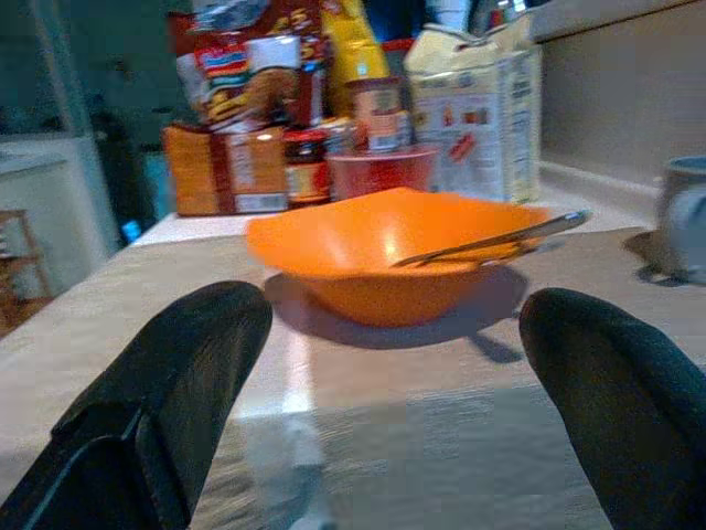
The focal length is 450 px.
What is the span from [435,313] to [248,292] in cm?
19.8

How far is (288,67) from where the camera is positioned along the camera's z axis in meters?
0.560

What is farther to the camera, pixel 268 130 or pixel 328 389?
pixel 268 130

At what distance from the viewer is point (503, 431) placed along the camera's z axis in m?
0.234

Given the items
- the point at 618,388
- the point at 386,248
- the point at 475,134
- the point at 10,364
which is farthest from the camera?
the point at 475,134

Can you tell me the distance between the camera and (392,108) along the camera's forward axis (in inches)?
19.73

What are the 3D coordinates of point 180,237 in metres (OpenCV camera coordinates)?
(-0.216, -0.031, 0.542)

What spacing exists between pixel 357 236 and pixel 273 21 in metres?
0.365

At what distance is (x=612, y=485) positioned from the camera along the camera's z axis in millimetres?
72

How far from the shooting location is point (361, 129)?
0.510 m

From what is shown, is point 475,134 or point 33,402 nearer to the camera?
point 33,402

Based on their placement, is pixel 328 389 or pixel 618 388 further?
pixel 328 389

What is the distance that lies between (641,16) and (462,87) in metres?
0.185

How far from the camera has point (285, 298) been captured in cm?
34.0

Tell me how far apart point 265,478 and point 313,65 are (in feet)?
1.650

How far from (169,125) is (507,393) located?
560 millimetres

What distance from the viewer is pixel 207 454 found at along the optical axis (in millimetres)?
77

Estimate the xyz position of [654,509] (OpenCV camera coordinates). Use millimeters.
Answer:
(43, 35, 63)

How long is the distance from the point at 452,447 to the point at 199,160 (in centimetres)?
50.9

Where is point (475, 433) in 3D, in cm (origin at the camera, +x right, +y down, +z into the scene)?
(6.3, 9.0, 23.2)

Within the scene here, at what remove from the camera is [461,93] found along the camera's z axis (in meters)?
0.530

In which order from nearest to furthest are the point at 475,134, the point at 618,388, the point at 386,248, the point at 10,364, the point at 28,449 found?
the point at 618,388
the point at 28,449
the point at 10,364
the point at 386,248
the point at 475,134

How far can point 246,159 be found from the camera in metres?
0.599
